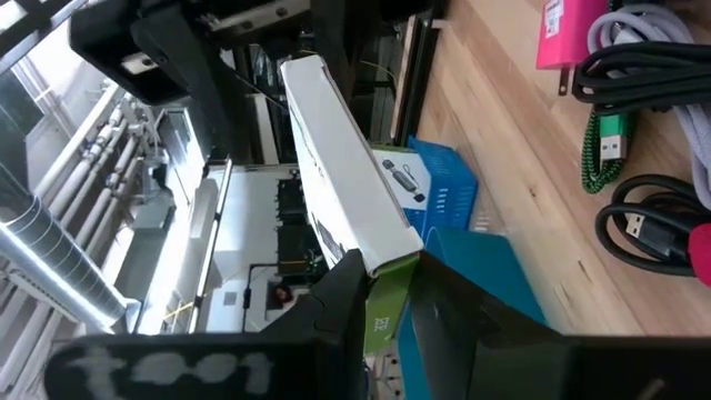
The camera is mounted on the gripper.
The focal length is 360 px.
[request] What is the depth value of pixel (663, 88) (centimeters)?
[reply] ~14.6 cm.
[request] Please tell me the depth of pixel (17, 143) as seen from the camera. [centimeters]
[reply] ~198.6 cm.
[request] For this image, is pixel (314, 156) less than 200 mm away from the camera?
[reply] Yes.
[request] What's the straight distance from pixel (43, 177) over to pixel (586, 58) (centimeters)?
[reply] ~372.7 cm.
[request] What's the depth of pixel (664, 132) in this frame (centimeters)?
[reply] ~17.7 cm.
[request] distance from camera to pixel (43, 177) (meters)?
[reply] ~2.831 m.
